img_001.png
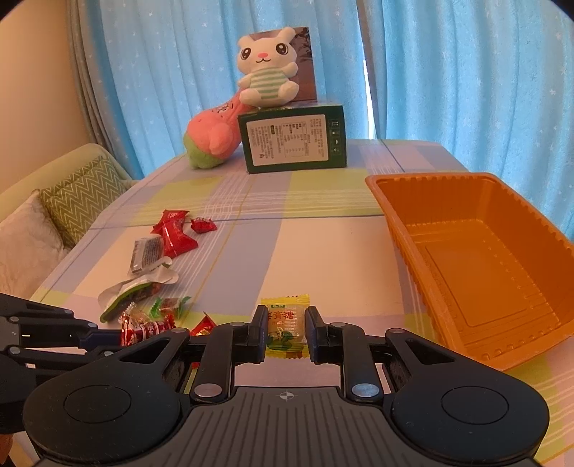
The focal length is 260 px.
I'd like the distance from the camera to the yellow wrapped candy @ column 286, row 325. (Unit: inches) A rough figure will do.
5 inches.
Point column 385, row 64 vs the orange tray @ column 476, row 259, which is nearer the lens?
The orange tray @ column 476, row 259.
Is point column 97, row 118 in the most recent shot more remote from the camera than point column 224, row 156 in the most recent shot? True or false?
True.
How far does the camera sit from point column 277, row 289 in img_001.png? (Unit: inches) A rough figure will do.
11 inches.
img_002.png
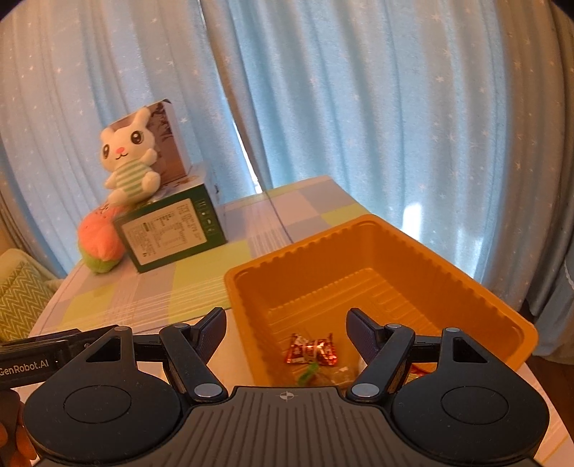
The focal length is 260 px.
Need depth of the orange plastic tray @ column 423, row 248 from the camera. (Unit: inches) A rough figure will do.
11 inches.
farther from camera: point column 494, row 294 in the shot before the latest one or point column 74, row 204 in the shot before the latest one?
Point column 74, row 204 in the shot before the latest one.
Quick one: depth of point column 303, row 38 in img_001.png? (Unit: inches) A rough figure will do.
18 inches.
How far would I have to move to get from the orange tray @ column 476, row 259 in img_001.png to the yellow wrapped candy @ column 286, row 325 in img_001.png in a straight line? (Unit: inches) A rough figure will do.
10 inches.
